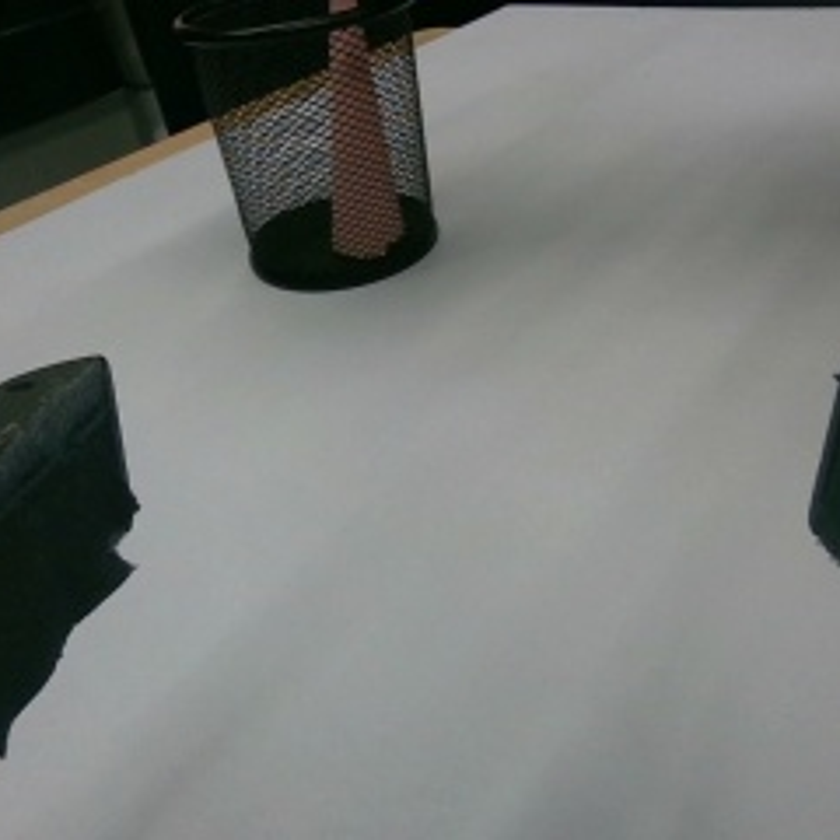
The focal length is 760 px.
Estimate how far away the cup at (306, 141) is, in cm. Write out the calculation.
Physical span ≈ 7.9 cm
Edge pixels: (220, 150), (422, 131)
Span in pixels = √((422 − 220)² + (150 − 131)²) = 203 px
Depth = focal length × physical span / span in pixels = 760 × 7.9 / 203 = 29.6 cm
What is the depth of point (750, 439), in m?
0.216
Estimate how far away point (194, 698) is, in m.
0.170
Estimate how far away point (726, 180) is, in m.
0.356
